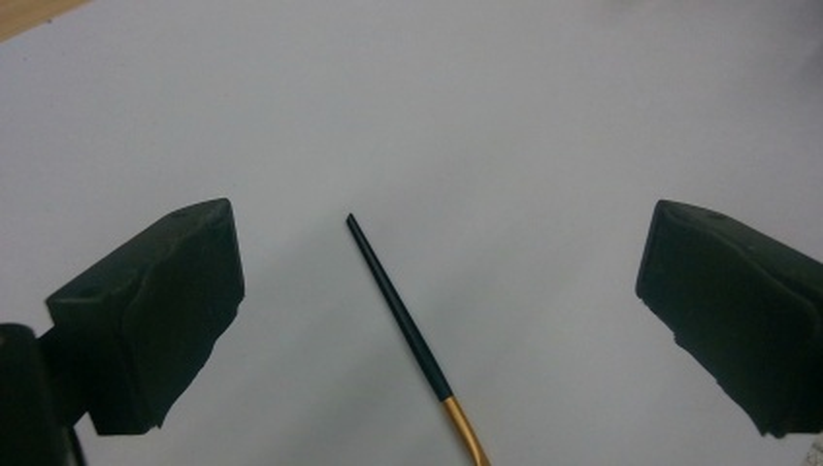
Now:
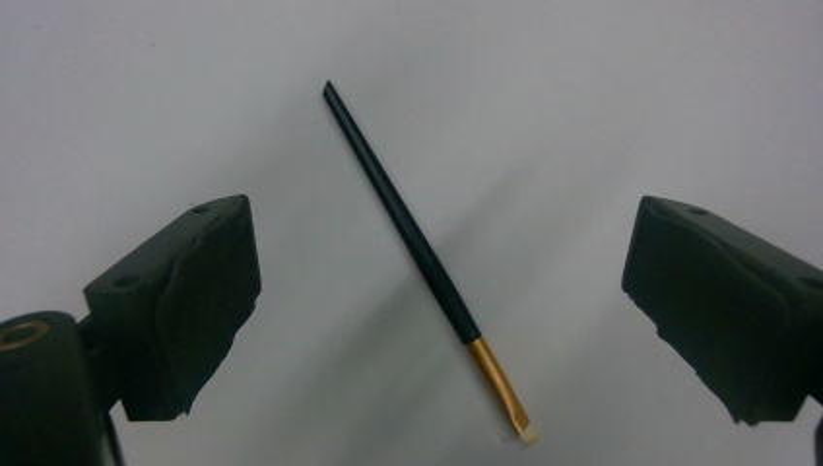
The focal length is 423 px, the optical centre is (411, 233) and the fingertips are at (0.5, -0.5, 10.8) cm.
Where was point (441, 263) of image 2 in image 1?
[421, 333]
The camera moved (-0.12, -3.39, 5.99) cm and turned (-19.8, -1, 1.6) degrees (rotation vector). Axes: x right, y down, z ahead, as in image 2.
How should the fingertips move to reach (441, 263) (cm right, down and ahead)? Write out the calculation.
Same point in image 1: (421, 333)
Lens distortion: small
Without the rotation = (421, 333) rotated by (19.8, 1, -1.6) degrees = (429, 184)
Shift in y = 184 − 263 = -79 px
Pixels from centre = 184 − 233 = -49 px
Depth = (focal length × move down − pixels from centre × move ahead) ÷ shift = (423 × (-3.39) − (-49) × 5.99) ÷ (-79) = (-1433.97 − (-293.51)) ÷ (-79) = -1140.46 ÷ (-79) = 14.4 cm
Right of the camera = (x − centre x) × depth ÷ focal length = (441 − 411) × 14.4 ÷ 423 = 1.0 cm
Down from the camera = (y − centre y) × depth ÷ focal length = (263 − 233) × 14.4 ÷ 423 = 1.0 cm
Offset = (right, down, depth) − fingertips = (1.0, 1.0, 14.4) − (0.5, -0.5, 10.8) = (0.5, 1.5, 3.6) cm
Between the fingers? no
